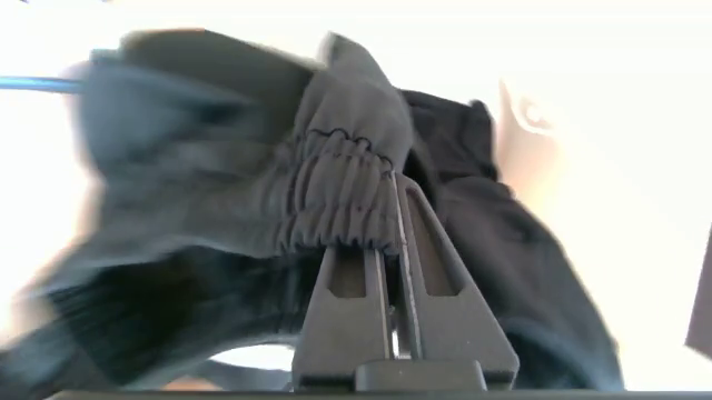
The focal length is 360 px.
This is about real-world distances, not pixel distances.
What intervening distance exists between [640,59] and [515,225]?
22.3 centimetres

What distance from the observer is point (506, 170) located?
1.612 feet

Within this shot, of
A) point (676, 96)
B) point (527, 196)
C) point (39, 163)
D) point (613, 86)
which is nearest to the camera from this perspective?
point (676, 96)

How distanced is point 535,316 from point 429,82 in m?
0.41

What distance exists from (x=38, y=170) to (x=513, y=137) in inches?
27.40

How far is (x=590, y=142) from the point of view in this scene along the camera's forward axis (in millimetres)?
392

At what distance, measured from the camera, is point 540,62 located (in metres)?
0.45

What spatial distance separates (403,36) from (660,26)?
0.923 ft

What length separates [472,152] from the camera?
486mm

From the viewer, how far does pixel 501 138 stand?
0.50m

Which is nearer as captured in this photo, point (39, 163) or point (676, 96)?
point (676, 96)

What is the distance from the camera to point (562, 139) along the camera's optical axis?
1.386 feet

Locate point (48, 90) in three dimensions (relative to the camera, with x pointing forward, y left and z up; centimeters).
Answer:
(51.8, 44.5, 15.7)

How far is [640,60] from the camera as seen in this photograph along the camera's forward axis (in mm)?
331

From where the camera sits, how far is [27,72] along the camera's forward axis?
516 mm

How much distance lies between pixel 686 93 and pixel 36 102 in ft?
2.56

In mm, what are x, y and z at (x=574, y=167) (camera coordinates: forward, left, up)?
(409, -247, 36)

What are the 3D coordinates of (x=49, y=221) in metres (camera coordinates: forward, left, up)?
(0.555, 0.475, -0.035)

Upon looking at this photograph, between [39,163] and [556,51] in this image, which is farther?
[39,163]

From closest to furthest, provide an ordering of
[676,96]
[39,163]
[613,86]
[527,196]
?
[676,96], [613,86], [527,196], [39,163]

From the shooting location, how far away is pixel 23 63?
1.687 feet

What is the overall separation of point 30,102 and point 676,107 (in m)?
0.79

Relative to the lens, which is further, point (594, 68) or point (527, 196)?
point (527, 196)
